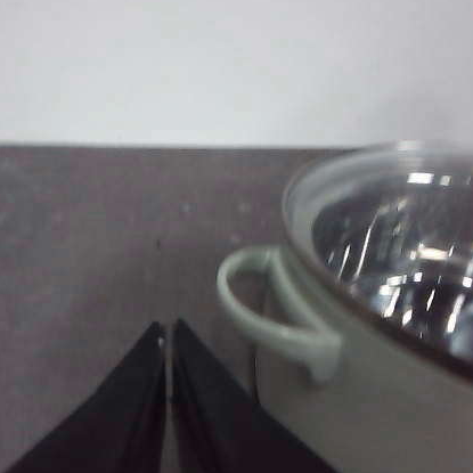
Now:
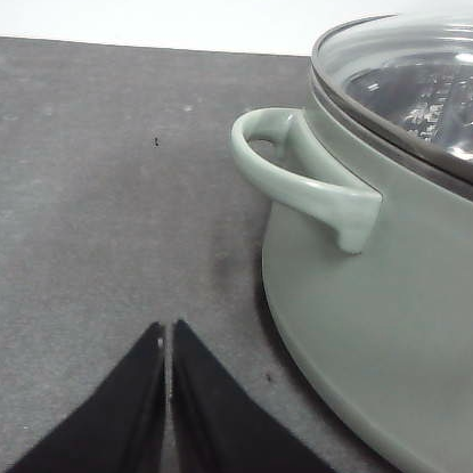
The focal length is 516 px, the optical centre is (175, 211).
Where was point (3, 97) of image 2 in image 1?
[18, 205]
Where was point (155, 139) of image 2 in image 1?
[157, 242]
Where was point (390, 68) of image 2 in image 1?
[355, 197]
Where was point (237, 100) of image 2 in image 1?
[231, 197]
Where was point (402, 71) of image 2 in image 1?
[366, 197]
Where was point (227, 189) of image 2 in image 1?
hidden
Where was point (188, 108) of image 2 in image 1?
[187, 208]
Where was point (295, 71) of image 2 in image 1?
[284, 166]
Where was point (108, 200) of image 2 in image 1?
[116, 307]
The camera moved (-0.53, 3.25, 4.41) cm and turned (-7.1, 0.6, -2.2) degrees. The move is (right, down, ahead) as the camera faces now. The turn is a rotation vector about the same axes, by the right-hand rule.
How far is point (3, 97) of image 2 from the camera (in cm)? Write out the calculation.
Match in image 1: (18, 205)
Lens distortion: small
Without the rotation = (18, 205) rotated by (7.1, -0.6, 2.2) degrees = (12, 134)
Parallax in y = 134 - 97 = 37 px
Pixels from centre = 134 - 211 = -77 px
Depth = (focal length * move down - pixels from centre * move ahead) / parallax = (516 * 3.25 - (-77) * 4.41) / 37 = (1677 - (-339.57)) / 37 = 2016.57 / 37 = 54.5 cm
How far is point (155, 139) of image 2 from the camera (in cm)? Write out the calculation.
Match in image 1: (157, 242)
Lens distortion: small
Without the rotation = (157, 242) rotated by (7.1, -0.6, 2.2) degrees = (152, 177)
Parallax in y = 177 - 139 = 38 px
Pixels from centre = 177 - 211 = -34 px
Depth = (focal length * move down - pixels from centre * move ahead) / parallax = (516 * 3.25 - (-34) * 4.41) / 38 = (1677 - (-149.94)) / 38 = 1826.94 / 38 = 48.1 cm
